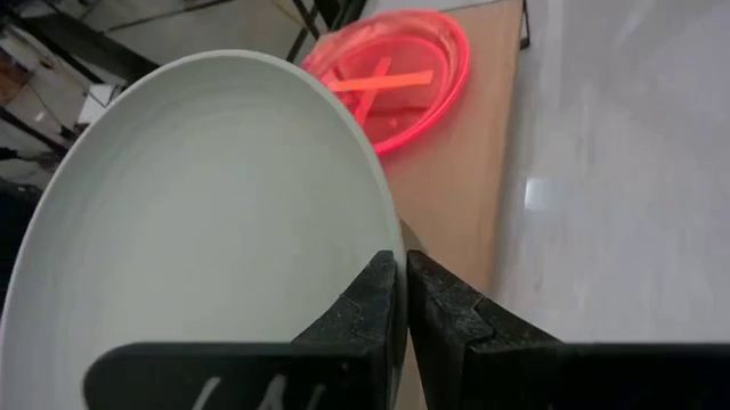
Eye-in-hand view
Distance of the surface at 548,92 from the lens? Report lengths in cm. 28.9
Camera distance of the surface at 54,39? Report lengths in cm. 204.3
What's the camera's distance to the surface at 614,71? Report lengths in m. 0.276
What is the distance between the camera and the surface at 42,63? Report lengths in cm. 261.4
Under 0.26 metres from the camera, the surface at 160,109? Yes.
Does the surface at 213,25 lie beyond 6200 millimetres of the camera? No.
